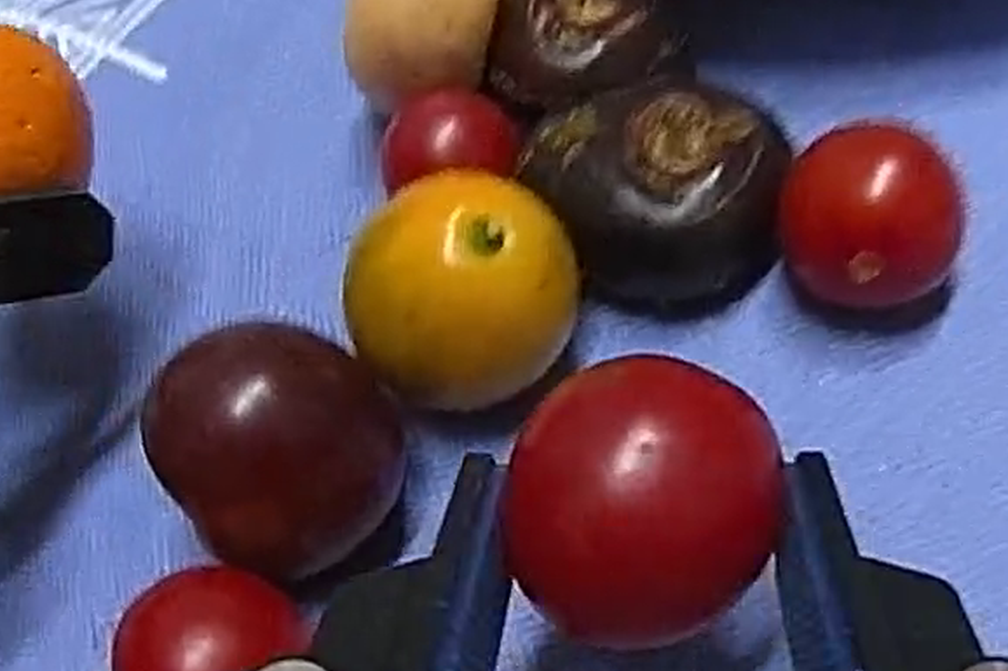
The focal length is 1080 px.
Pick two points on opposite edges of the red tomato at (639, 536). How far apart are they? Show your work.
True span ≈ 3.3 cm
Opposite edges: (625, 650), (662, 356)
Span in the image = √((662 − 625)² + (650 − 356)²) = 296 px
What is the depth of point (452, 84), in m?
0.202
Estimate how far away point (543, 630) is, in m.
0.149
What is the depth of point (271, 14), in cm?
26.5
